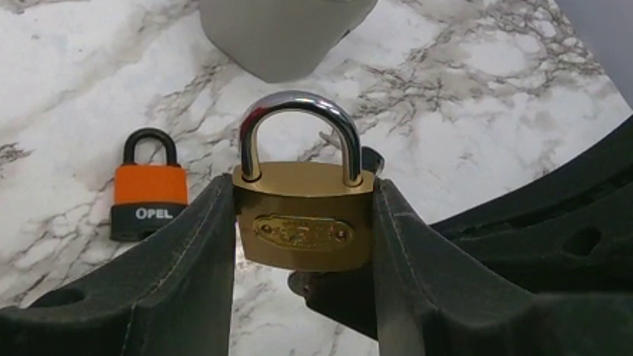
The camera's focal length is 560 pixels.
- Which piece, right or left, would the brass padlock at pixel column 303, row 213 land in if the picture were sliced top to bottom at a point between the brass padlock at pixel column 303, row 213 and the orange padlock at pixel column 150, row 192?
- Right.
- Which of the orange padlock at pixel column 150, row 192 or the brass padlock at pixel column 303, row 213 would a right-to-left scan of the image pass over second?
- The orange padlock.
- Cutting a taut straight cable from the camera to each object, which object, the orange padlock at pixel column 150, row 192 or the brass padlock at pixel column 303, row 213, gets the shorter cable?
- The brass padlock.
